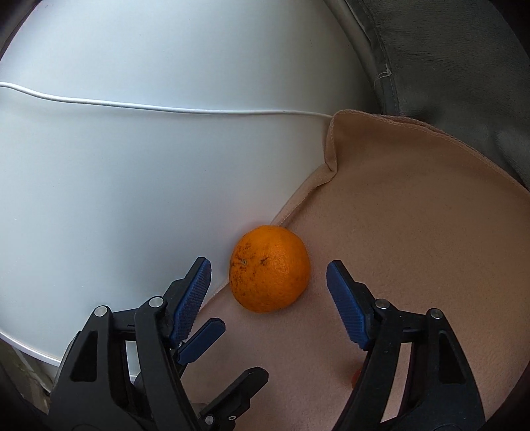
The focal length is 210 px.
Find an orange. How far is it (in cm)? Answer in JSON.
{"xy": [269, 261], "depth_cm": 14.1}
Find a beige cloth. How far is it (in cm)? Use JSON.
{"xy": [424, 220], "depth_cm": 11.8}
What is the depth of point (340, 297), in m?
0.090
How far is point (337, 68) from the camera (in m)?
0.139
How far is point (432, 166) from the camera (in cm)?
12.0
